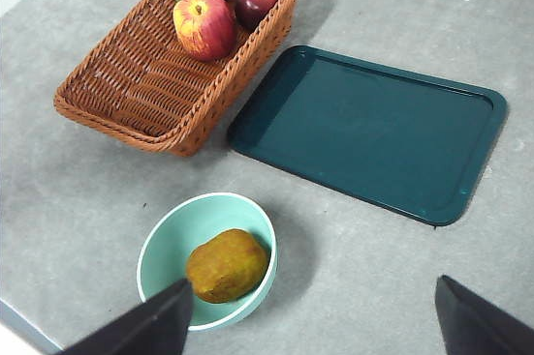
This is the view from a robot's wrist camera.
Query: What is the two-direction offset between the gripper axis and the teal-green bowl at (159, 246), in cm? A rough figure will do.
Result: left 14 centimetres, down 11 centimetres
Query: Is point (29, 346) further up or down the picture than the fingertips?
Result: down
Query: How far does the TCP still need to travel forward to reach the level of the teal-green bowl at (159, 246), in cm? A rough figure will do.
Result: roughly 23 centimetres
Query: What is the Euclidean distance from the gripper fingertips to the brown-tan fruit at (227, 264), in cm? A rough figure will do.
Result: roughly 26 centimetres
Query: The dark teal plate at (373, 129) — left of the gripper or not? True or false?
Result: false
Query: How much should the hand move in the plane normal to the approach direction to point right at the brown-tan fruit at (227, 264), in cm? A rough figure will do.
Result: left 7 centimetres, down 12 centimetres
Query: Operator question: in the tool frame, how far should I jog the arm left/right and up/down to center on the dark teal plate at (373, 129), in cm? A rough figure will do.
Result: right 6 centimetres, down 4 centimetres
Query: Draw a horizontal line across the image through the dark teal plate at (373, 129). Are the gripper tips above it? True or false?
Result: false
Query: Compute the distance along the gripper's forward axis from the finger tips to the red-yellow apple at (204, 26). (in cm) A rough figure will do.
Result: roughly 42 centimetres
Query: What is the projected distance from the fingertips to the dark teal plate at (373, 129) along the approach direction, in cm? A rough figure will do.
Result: roughly 34 centimetres
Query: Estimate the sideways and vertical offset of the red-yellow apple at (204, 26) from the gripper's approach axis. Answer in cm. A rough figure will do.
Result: left 12 centimetres, up 6 centimetres
